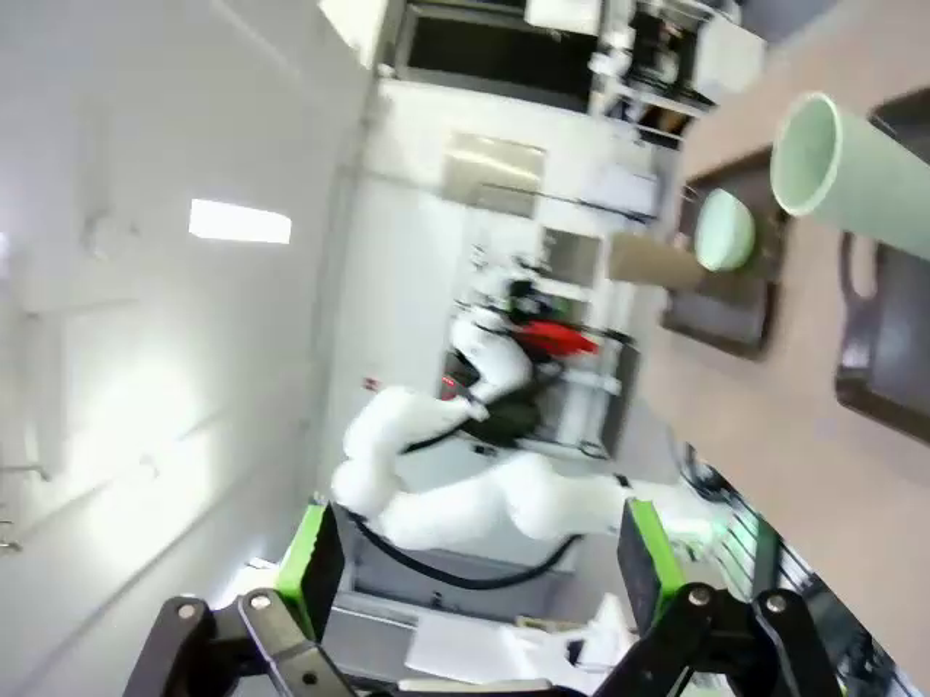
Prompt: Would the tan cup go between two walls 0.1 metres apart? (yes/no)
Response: yes

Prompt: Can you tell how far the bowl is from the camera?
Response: approx. 0.651 metres

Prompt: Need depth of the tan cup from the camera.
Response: approx. 0.813 metres

